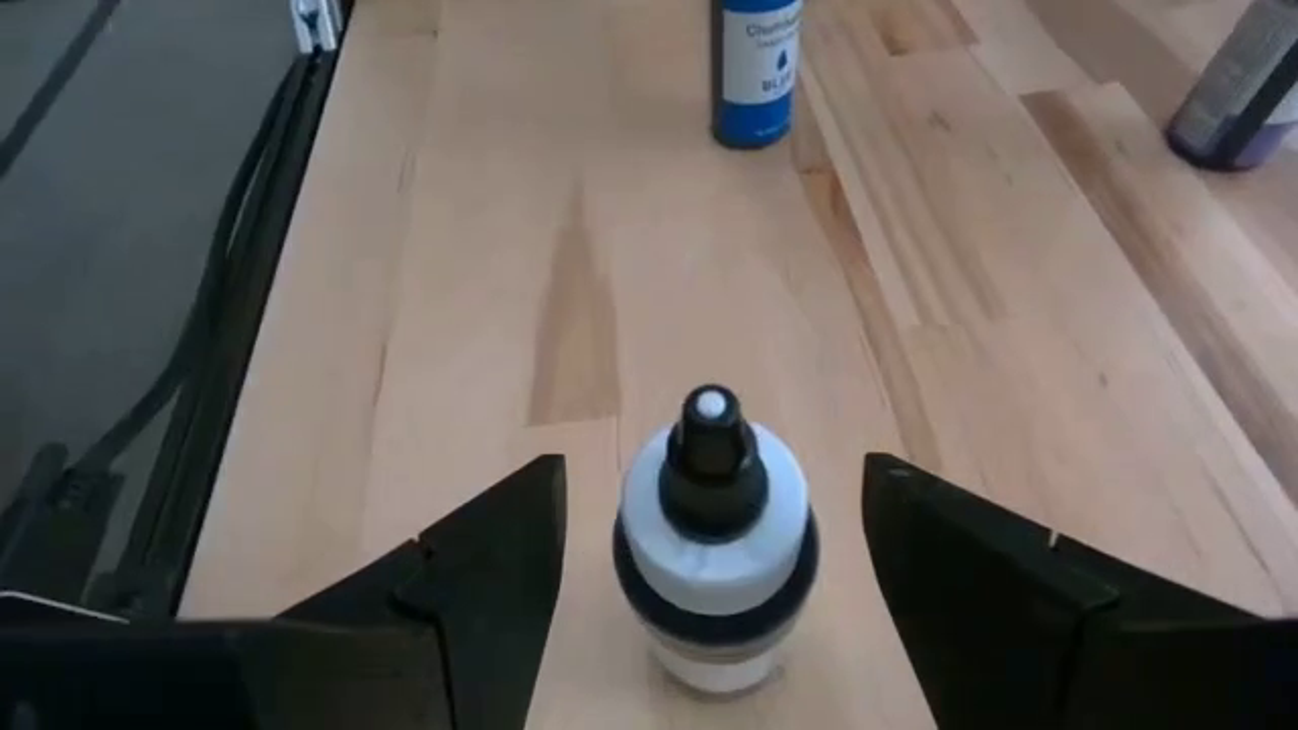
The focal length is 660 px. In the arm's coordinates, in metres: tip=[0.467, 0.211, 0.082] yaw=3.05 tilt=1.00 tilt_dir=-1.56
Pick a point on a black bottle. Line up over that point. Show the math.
Black bottle: at (714, 532)
Where the gripper would land: (724, 478)
Gap right in the image ~ -0.002 m
Gap up in the image ~ -0.014 m
Image right, in the arm's axes = (cos(yaw), sin(yaw)) = (cos(3.05), sin(3.05)) = (-0.996, 0.091)
Image up, in the arm's axes = (-sin(yaw), cos(yaw)) = (-0.091, -0.996)
Move = gap right * image right + gap up * image up = -0.002 * (-0.996, 0.091) + (-0.014) * (-0.091, -0.996) = (0.003, 0.014) m
New position = tip + move = (0.467, 0.211) + (0.003, 0.014) = (0.470, 0.225) m
Distance to move = sqrt(0.003**2 + 0.014**2) = 0.014 m
Lined up before moving (within 0.02 m)? 0.014 < 0.02, so yes
